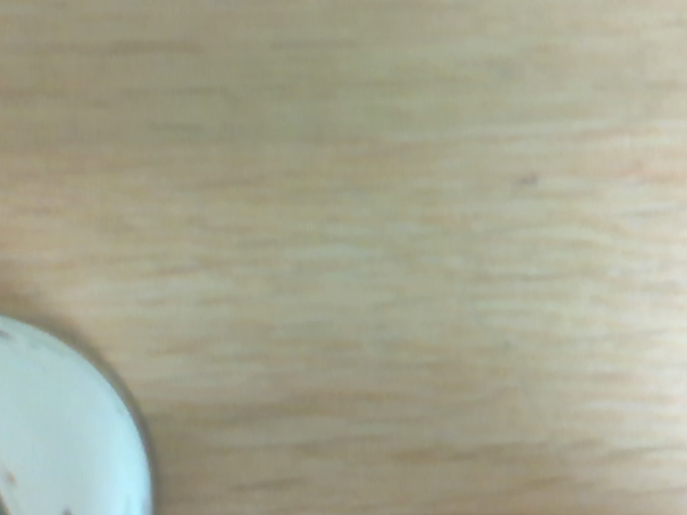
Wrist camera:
1. Estimate the distance between the camera and point x=183, y=216.
145 millimetres from the camera.
2. Tell me if point x=628, y=284 is nearer to the camera than 240 millimetres. Reply YES or NO.
YES
3. I want to know how far point x=493, y=193 is from the camera.
Roughly 146 millimetres from the viewpoint.
4. Where along the depth axis is point x=636, y=458, counting from the camera?
147 millimetres, roughly.
5. Between point x=486, y=155 and point x=60, y=325, how far is it?
My estimate is 56 millimetres.
6. point x=486, y=155 further than 350 millimetres from cam
Reply YES or NO.
NO
7. Point x=242, y=78: more than 70 millimetres from the lens or not? Reply YES or NO.
YES
